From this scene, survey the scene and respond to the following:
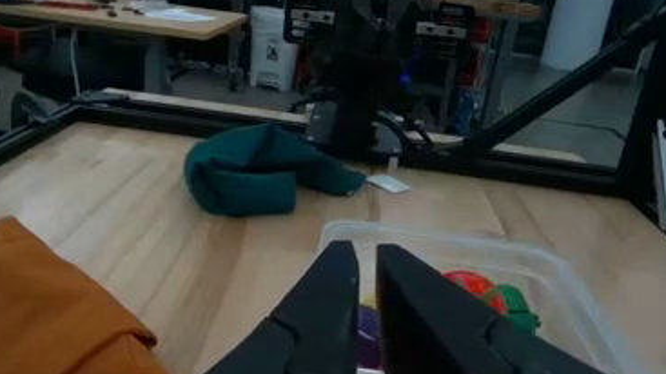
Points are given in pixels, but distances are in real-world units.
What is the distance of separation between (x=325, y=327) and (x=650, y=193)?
30.87 inches

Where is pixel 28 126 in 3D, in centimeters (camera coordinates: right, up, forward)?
(-36.2, 7.2, 68.1)

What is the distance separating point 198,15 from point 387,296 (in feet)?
8.644

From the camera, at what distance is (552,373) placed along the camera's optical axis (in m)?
0.062

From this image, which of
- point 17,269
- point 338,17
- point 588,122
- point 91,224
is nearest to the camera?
point 17,269

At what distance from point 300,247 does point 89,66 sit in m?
2.374

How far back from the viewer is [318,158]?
637mm

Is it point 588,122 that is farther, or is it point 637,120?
point 588,122

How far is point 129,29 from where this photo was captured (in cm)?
211.8

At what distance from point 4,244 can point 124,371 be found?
0.420 feet

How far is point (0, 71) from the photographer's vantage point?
137.78 inches

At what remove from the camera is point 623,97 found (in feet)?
15.284

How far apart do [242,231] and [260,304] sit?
0.120 m

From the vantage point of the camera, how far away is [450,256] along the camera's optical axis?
0.423 metres

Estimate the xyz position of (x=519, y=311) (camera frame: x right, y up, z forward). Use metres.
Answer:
(0.121, -0.080, 0.386)

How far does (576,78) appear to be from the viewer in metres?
0.725

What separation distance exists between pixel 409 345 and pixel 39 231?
48.3 centimetres

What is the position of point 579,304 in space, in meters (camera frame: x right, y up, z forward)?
(0.148, -0.070, 0.358)

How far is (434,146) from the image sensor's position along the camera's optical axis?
79.7cm

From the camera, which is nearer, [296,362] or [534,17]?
[296,362]

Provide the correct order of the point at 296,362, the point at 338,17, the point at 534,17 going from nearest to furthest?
the point at 296,362, the point at 338,17, the point at 534,17

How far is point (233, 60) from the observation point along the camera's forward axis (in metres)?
5.085

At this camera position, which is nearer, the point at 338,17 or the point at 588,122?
the point at 338,17
